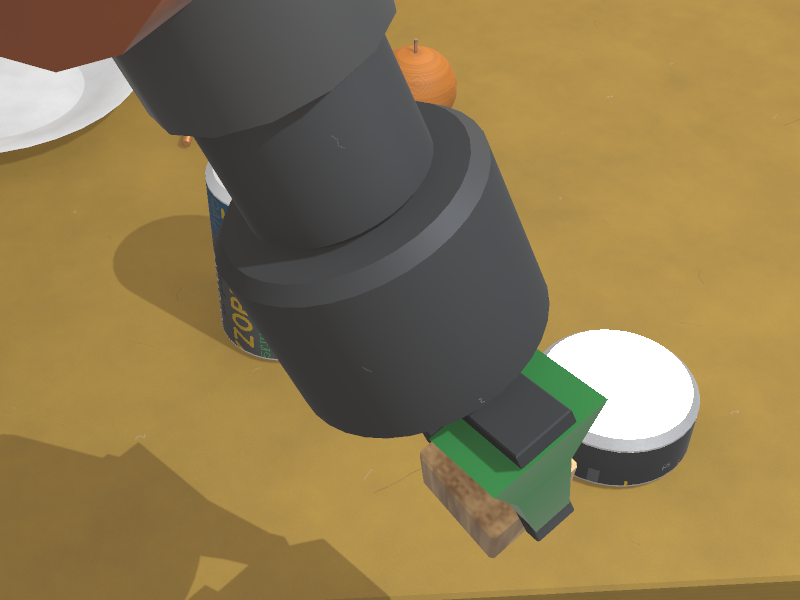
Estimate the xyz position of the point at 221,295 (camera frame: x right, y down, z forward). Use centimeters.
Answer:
(-9.8, -0.2, 61.5)

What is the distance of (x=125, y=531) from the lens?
539 millimetres

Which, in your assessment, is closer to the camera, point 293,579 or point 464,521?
point 464,521

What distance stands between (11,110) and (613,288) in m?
0.442

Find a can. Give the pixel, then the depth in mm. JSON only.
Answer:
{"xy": [634, 407], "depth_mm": 558}

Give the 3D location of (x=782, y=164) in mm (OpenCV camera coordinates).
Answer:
(265, -94, 778)

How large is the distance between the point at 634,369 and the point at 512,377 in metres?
0.277

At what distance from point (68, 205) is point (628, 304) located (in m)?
0.360

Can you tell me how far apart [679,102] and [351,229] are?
607mm

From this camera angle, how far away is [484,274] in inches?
11.62

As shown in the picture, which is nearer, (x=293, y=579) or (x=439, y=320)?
(x=439, y=320)

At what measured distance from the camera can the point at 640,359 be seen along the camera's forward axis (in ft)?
1.914

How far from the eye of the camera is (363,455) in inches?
22.71

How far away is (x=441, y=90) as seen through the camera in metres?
0.767

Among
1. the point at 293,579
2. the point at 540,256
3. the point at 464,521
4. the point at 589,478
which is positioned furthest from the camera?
the point at 540,256

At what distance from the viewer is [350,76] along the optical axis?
26.3cm

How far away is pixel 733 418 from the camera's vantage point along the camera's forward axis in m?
0.601

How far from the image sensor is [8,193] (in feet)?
2.408
